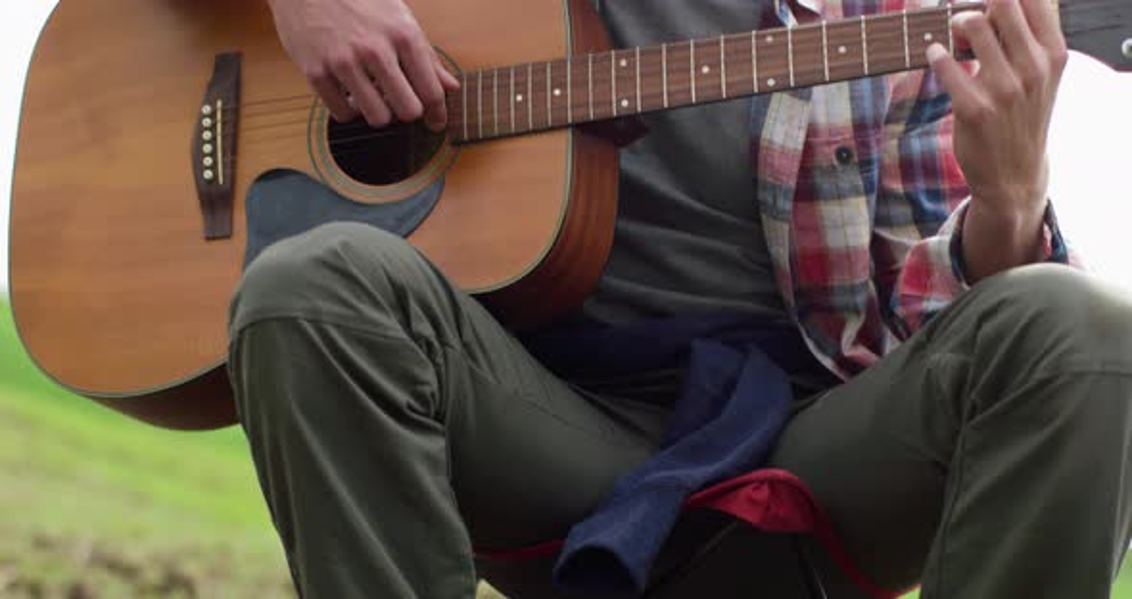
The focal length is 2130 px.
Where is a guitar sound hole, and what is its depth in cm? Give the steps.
Position in the image: (382, 150)
Opposite edges: (330, 148), (438, 150)
Size in the image = √((438 − 330)² + (150 − 148)²) = 108 px
Actual size ≈ 9.2 cm
Distance from the camera = focal length × actual size ÷ size in the image = 2130 × 9.2 ÷ 108 = 181.4 cm
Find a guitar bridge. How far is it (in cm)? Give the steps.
Position in the image: (217, 146)
Opposite edges: (212, 239), (223, 54)
Size in the image = √((223 − 212)² + (239 − 54)²) = 185 px
Actual size ≈ 16.3 cm
Distance from the camera = focal length × actual size ÷ size in the image = 2130 × 16.3 ÷ 185 = 187.7 cm
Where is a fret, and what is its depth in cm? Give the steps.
Position in the image: (540, 96)
Opposite edges: (540, 62), (540, 127)
Size in the image = 127 − 62 = 65 px
Actual size ≈ 5.4 cm
Distance from the camera = focal length × actual size ÷ size in the image = 2130 × 5.4 ÷ 65 = 177.0 cm
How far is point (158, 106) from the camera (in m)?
1.93
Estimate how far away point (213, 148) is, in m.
1.88
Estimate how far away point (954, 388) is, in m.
1.49
